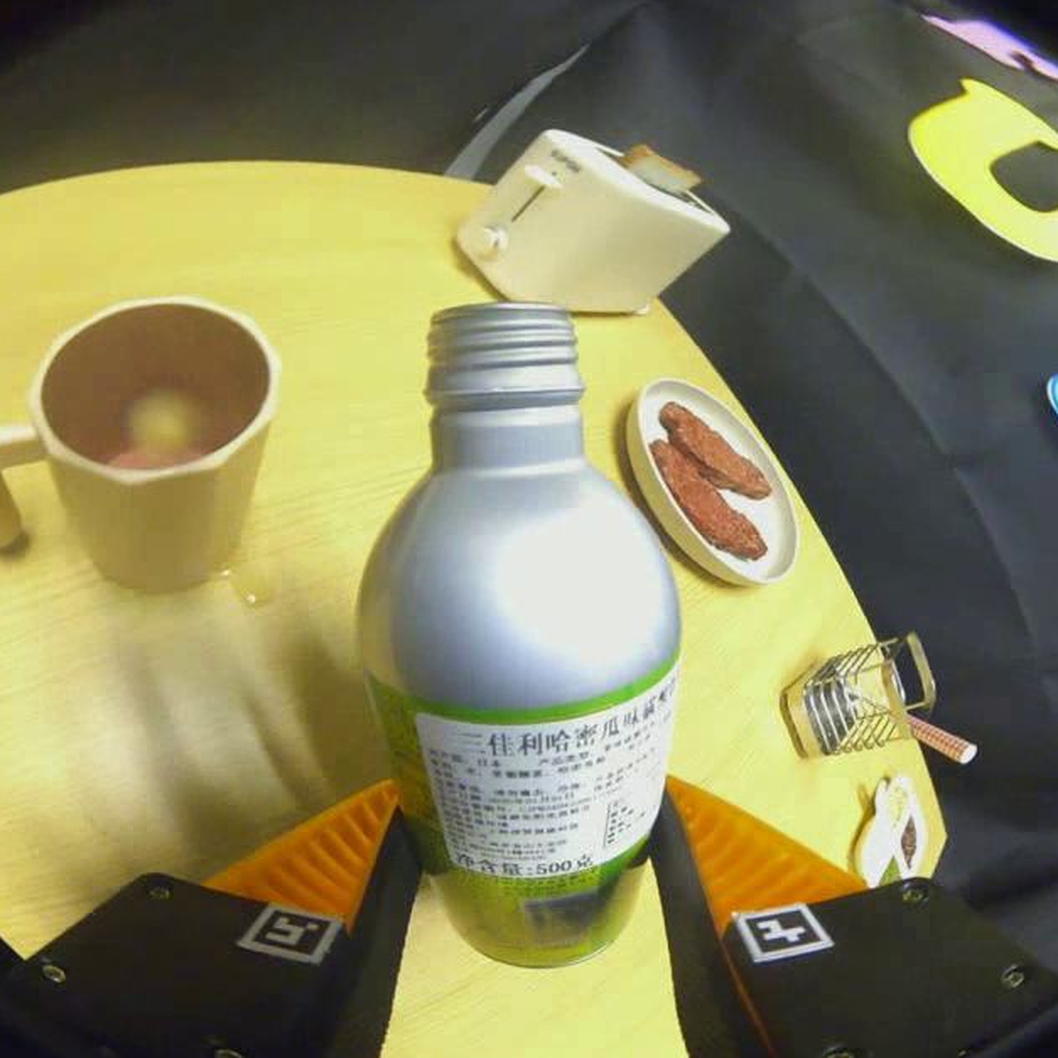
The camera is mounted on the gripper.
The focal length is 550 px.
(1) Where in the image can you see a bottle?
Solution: <523, 616>
